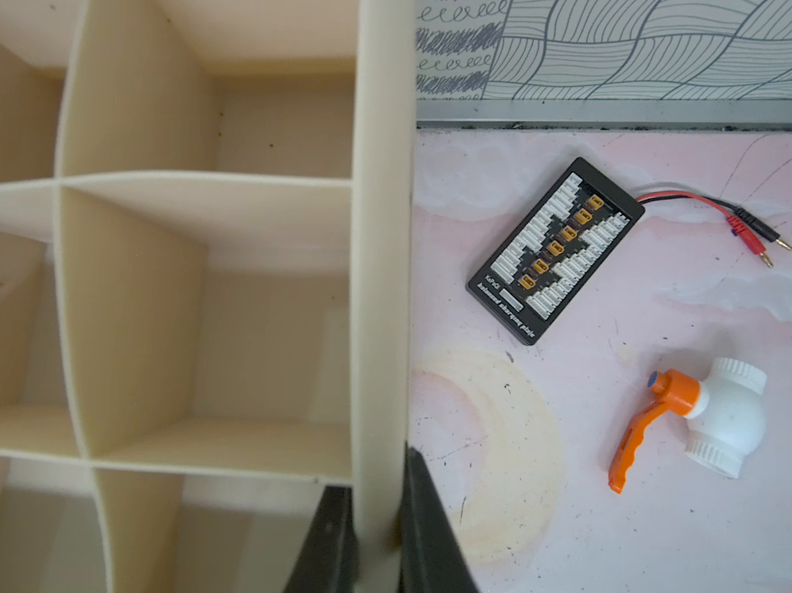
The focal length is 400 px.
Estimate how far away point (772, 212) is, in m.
0.330
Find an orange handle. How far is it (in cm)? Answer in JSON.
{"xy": [677, 388], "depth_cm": 28.9}
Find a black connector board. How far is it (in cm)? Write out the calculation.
Pixel: (551, 254)
Edge pixels: (497, 317), (611, 182)
Size in pixels = √((611 − 497)² + (317 − 182)²) = 177 px
True size ≈ 14.3 cm
Depth = focal length × true size ÷ size in pixels = 400 × 14.3 ÷ 177 = 32.3 cm
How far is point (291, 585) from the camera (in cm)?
6.0
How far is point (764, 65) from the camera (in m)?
0.323
